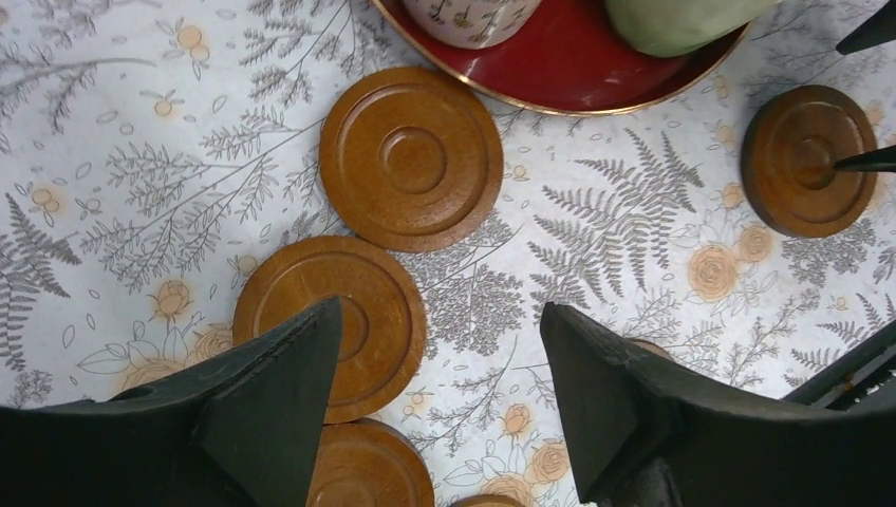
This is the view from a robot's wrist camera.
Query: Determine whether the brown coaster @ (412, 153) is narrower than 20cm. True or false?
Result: true
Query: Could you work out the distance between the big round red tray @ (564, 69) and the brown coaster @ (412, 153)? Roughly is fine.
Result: 11cm
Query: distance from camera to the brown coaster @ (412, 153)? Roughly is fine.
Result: 27cm
